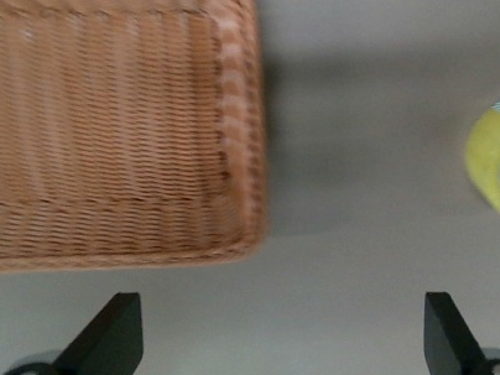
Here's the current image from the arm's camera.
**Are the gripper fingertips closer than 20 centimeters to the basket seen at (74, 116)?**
no

